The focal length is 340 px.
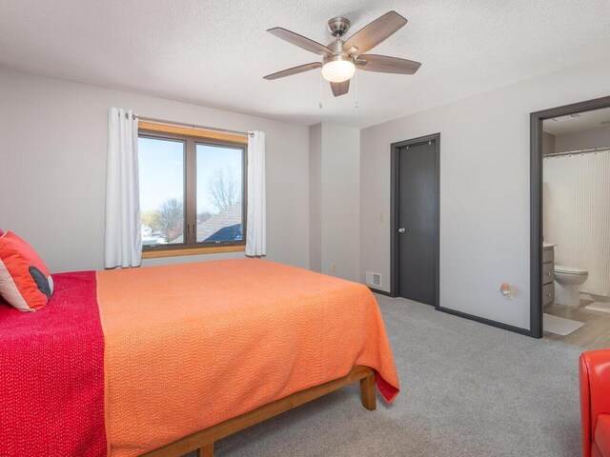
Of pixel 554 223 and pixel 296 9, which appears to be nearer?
pixel 296 9

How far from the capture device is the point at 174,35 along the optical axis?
2.40m

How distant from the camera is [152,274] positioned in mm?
2553

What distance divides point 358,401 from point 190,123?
3.38 meters

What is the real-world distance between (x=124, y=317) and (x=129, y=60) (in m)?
2.34

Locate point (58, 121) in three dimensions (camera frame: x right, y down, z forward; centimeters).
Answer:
(-235, -102, 321)

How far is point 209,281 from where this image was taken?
89.3 inches

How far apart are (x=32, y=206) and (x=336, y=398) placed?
125 inches

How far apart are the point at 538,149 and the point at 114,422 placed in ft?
12.2

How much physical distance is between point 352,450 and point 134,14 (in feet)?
9.37

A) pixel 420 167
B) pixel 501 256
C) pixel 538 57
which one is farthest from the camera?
pixel 420 167

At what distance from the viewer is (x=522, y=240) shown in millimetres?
3256

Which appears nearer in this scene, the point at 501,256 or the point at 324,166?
the point at 501,256

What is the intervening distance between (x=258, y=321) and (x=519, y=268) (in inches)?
114

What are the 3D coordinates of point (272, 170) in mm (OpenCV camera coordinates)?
(-449, -787, 4578)

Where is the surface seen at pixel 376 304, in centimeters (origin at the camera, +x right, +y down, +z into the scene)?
(42, 45, 200)

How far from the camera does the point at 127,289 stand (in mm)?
2016

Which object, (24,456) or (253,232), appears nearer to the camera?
(24,456)

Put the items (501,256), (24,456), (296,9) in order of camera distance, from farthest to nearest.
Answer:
(501,256), (296,9), (24,456)

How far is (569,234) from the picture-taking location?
460cm

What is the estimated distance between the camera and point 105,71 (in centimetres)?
301

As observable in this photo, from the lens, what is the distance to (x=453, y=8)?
2082 mm

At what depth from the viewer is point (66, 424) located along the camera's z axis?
1.14m
